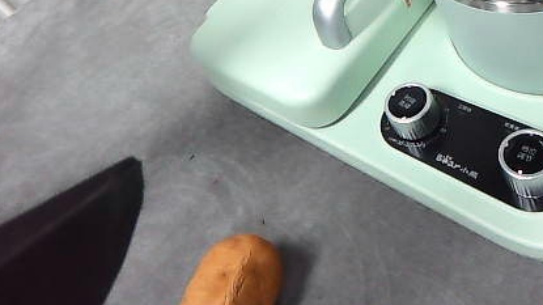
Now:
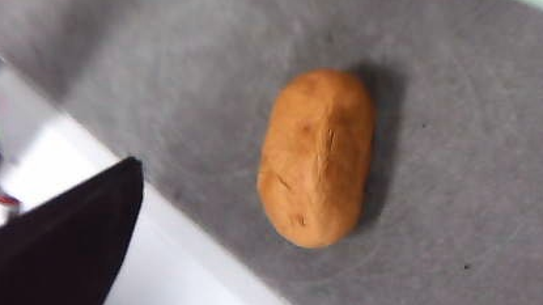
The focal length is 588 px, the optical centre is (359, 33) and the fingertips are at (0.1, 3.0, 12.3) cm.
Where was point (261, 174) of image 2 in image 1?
out of view
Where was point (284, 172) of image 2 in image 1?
out of view
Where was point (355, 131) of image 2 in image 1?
[262, 287]
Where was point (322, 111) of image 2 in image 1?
[239, 261]
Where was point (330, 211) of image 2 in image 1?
out of view
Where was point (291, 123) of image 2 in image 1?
[213, 270]
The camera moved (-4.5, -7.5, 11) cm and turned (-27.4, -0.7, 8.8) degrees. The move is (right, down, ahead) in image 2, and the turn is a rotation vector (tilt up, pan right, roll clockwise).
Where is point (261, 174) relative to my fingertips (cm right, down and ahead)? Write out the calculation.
In image 1: out of view, so can't triangulate
Depth by eye ≈ 30.9 cm
Right of the camera = (x − centre x) × depth / focal length = (261 − 359) × 30.9 / 588 = -5.1 cm
Down from the camera = (y − centre y) × depth / focal length = (174 − 33) × 30.9 / 588 = 7.4 cm
From the fingertips = (right, down, depth) − fingertips = (-5.1, 7.4, 30.9) − (0.1, 3.0, 12.3) = (-5.2, 4.4, 18.6) cm
Would closing now pinch that exact spot? no
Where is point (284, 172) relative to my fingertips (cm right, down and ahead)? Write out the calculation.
In image 1: out of view, so can't triangulate
Depth by eye ≈ 29.9 cm
Right of the camera = (x − centre x) × depth / focal length = (284 − 359) × 29.9 / 588 = -3.8 cm
Down from the camera = (y − centre y) × depth / focal length = (172 − 33) × 29.9 / 588 = 7.1 cm
From the fingertips = (right, down, depth) − fingertips = (-3.8, 7.1, 29.9) − (0.1, 3.0, 12.3) = (-3.9, 4.1, 17.6) cm
Would closing now pinch that exact spot? no
